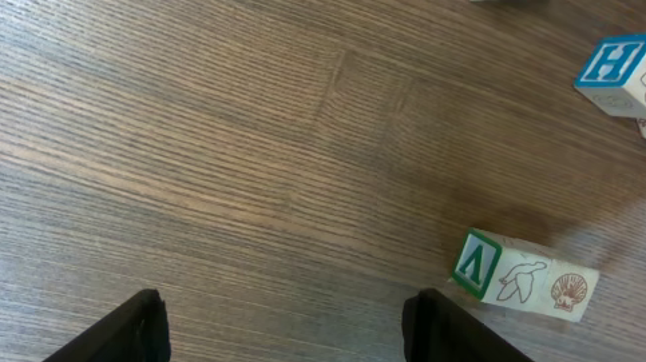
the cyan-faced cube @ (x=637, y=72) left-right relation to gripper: right
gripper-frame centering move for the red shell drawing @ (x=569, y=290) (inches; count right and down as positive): (5.5, 3.3)
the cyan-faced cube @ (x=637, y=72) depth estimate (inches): 7.9
